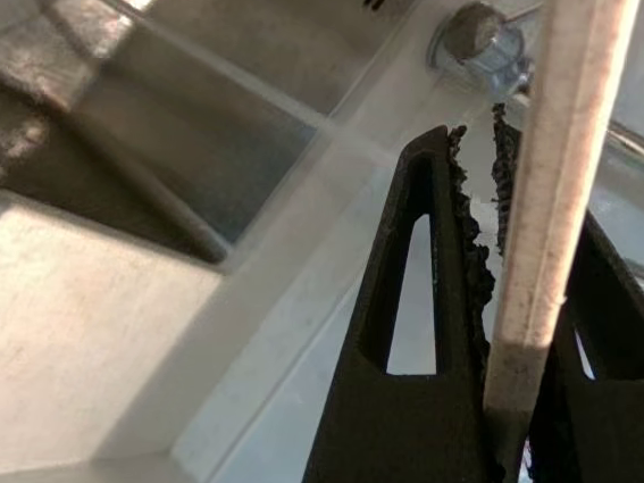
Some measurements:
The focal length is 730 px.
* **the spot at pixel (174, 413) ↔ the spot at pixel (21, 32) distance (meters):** 0.313
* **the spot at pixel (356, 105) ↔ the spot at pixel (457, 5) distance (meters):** 0.126
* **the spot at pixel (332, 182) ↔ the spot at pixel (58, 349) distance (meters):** 0.231
